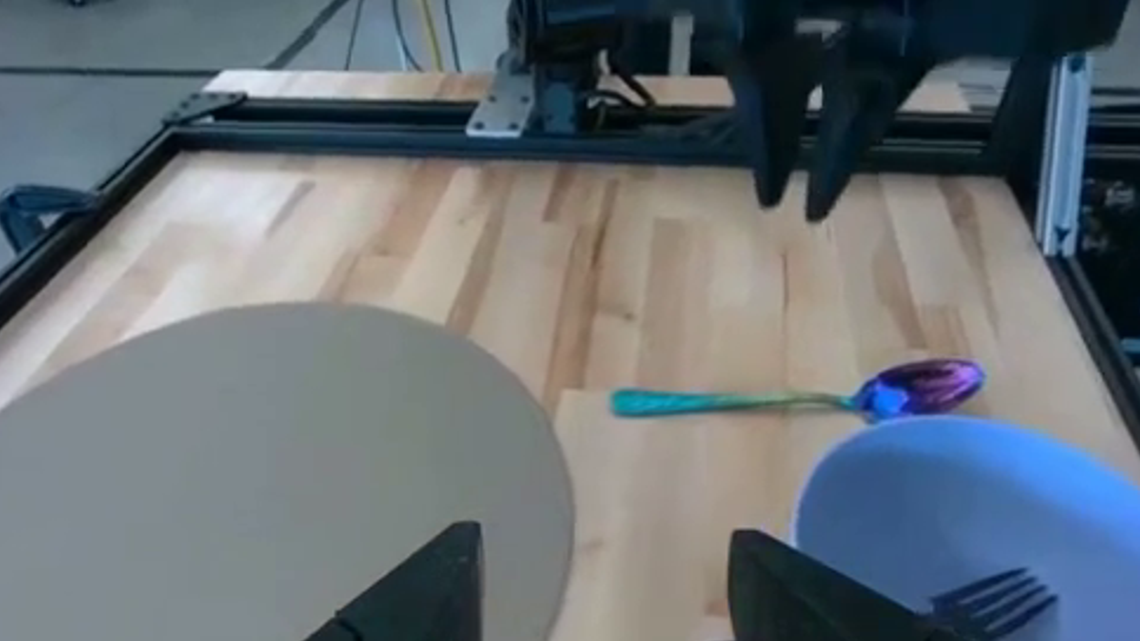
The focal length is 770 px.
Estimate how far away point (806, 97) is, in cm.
33.2
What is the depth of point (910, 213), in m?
0.578
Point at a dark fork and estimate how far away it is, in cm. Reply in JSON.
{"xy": [992, 606], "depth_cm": 32.6}
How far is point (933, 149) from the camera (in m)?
0.604
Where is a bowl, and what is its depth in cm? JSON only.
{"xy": [950, 500], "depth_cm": 34.8}
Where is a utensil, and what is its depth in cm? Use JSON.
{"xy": [924, 385], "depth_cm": 41.7}
